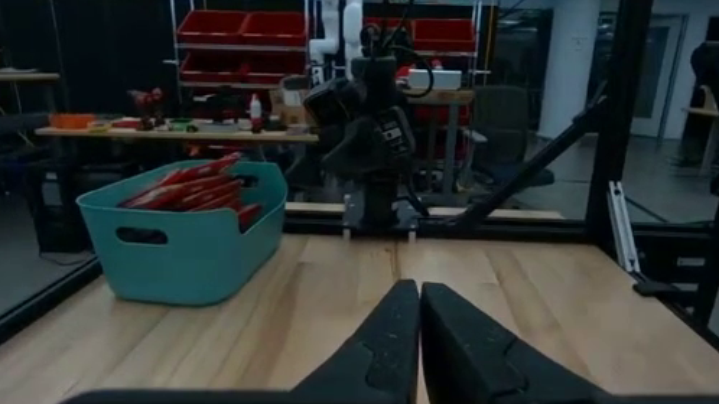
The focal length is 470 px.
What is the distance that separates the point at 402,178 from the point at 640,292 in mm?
371

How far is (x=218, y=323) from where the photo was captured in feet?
1.656

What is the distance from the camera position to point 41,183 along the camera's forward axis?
9.052ft

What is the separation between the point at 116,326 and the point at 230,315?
0.377 feet

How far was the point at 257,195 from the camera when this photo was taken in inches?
29.18

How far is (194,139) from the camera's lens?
279.1 centimetres

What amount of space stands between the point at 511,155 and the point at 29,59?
3723 mm

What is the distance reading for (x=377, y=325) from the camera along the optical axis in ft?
0.262

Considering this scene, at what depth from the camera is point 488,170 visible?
10.437 ft

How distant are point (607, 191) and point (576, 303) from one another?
0.252 m

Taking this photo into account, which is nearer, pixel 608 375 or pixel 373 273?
pixel 608 375

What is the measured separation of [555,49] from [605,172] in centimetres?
460.0

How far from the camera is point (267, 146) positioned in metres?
2.939

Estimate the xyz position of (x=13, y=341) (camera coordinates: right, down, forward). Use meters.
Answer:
(-0.338, 0.137, 0.465)

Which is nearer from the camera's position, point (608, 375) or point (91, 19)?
point (608, 375)

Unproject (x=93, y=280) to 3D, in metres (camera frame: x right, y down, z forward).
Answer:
(-0.332, 0.099, 0.594)

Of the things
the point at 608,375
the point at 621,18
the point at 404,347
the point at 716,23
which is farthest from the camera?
the point at 716,23

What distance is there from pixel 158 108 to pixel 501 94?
224.4 cm

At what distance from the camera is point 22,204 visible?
359.3 cm

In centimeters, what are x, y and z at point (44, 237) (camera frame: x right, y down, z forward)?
(-183.2, 20.9, 278.9)

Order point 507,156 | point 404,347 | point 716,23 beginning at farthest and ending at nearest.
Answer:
1. point 716,23
2. point 507,156
3. point 404,347

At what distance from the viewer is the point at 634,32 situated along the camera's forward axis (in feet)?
2.145

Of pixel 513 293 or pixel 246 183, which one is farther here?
pixel 246 183
